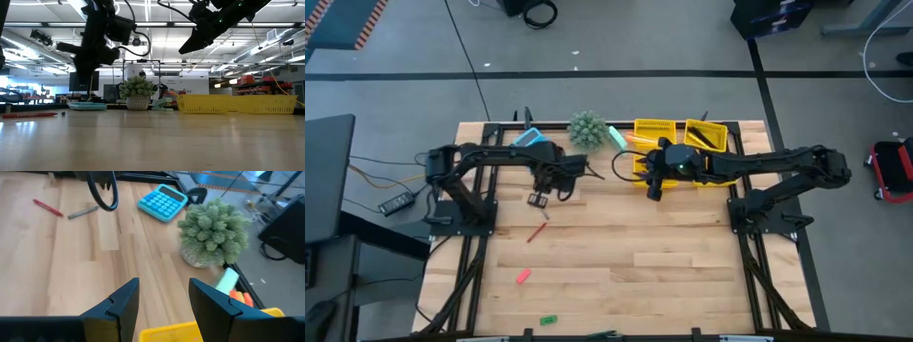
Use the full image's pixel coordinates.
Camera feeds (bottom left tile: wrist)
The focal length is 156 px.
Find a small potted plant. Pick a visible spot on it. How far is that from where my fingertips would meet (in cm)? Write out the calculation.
Where the fingertips would meet: pixel (167, 284), depth ≈ 10.9 cm
Small potted plant: pixel (214, 232), depth ≈ 28.8 cm
Ahead = object depth - fingertip depth = 28.8 - 10.9 = 17.9 cm
Right of the fingertips ≈ 10.6 cm
Down from the fingertips ≈ -6.5 cm
Distance = √(ahead² + right² + down²) = √(17.9² + 10.6² + (-6.5)²) = 21.8 cm
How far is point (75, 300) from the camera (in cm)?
26.8
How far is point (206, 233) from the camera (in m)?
0.289
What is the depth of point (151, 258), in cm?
36.1
